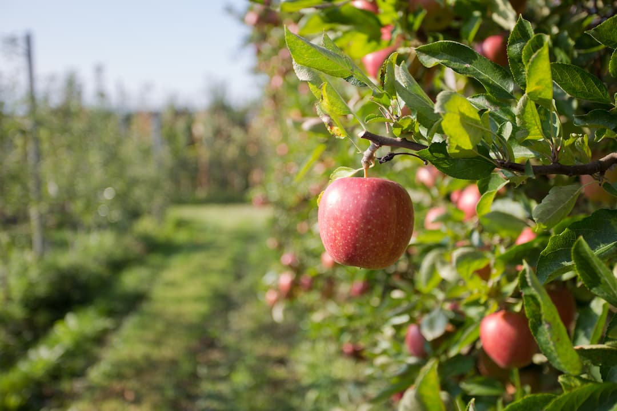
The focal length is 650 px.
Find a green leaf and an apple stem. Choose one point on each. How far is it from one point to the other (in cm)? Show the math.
Green leaf: at (548, 325), depth ≈ 46.7 cm
Apple stem: at (369, 157), depth ≈ 52.7 cm
Offset across the image ≈ 17.4 cm
Depth offset = 52.7 − 46.7 = 6.0 cm
Straight-line distance = √(offset across the image² + depth offset²) = √(17.4² + 6.0²) = 18.4 cm
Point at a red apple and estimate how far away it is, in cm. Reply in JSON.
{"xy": [365, 221], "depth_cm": 53.6}
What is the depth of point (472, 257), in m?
0.738
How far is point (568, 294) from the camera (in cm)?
71.4
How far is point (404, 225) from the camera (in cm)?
55.2
